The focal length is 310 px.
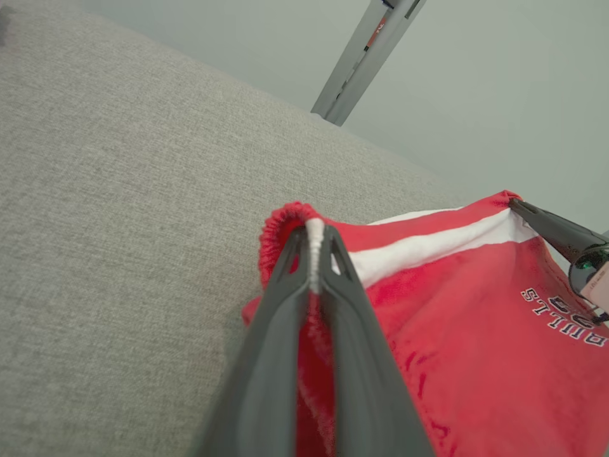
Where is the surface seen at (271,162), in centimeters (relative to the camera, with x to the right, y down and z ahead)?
(-2.3, -4.8, 22.1)

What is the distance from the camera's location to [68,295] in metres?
0.114

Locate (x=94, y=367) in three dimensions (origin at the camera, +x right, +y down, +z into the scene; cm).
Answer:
(-7.2, 4.8, 10.6)

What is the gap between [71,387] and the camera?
100 mm

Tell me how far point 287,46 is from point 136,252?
1.689 ft

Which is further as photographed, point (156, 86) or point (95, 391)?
point (156, 86)

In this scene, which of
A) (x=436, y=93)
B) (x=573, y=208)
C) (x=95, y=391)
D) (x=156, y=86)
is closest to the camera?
(x=95, y=391)

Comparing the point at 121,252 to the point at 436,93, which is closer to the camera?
the point at 121,252

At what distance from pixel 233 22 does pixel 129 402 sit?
0.566m

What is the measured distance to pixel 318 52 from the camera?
53.7cm

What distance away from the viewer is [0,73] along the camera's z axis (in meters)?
0.160

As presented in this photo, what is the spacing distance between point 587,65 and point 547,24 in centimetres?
13.5

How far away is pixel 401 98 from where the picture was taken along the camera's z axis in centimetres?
60.6

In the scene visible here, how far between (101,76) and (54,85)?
0.105 ft

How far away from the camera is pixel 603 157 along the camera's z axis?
0.709 metres

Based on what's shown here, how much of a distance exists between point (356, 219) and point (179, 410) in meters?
0.158

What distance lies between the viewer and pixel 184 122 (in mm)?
205

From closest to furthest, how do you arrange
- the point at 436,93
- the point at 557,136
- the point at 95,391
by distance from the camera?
1. the point at 95,391
2. the point at 436,93
3. the point at 557,136

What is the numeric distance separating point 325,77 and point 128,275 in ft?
1.799

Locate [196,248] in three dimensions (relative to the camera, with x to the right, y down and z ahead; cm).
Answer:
(-5.2, 1.0, 15.1)

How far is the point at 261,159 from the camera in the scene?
21.7 centimetres

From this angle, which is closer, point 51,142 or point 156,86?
point 51,142

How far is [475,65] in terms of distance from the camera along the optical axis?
55.8cm
